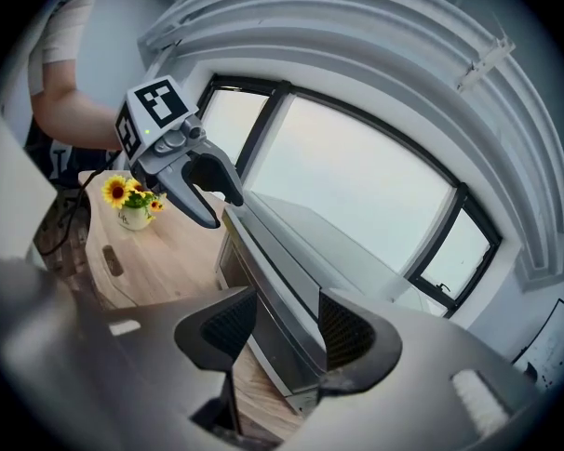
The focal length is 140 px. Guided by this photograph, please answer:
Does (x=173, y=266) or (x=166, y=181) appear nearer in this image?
(x=166, y=181)

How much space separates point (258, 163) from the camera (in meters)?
1.12

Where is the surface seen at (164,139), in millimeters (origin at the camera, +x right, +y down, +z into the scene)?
(-136, -96, 117)

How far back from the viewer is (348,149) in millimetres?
928

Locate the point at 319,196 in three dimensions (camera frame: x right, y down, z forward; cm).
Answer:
(30.0, -22.9, 107.6)

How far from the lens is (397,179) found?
0.88m

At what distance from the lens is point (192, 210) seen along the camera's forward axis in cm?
15.4

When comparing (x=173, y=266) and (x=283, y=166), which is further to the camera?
(x=283, y=166)

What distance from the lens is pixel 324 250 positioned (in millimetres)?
191

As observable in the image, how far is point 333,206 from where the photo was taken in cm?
107.0

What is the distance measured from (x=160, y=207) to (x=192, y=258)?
203 mm

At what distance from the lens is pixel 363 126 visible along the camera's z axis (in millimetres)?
850

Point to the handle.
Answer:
[278, 275]

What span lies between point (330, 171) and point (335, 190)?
0.15 meters

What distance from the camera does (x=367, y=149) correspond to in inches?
35.01

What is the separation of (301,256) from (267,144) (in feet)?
3.77

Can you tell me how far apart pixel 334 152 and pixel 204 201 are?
3.549 feet

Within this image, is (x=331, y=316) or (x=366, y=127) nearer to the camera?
(x=331, y=316)
